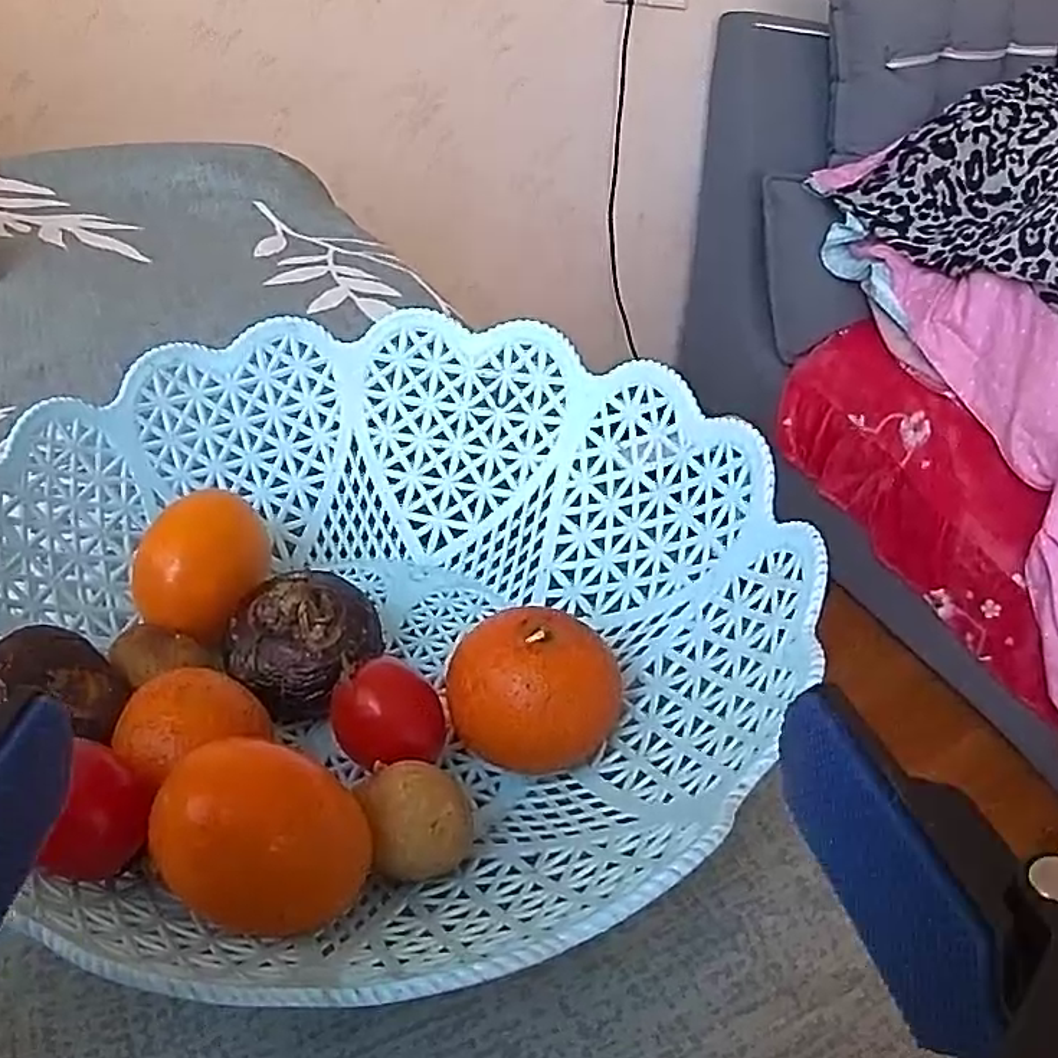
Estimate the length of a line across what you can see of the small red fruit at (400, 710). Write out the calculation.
Real span ≈ 2.4 cm
Edges: (331, 718), (442, 706)
Span in the image = √((442 − 331)² + (718 − 706)²) = 112 px
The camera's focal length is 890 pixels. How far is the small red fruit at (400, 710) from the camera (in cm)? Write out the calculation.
Depth = focal length × real span / span in the image = 890 × 2.4 / 112 = 19.1 cm
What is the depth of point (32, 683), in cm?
17.1
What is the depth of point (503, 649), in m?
0.184
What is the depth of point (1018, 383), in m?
1.001
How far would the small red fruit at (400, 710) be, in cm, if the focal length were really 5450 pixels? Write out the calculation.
Depth = focal length × real span / span in the image = 5450 × 2.4 / 112 = 116.8 cm
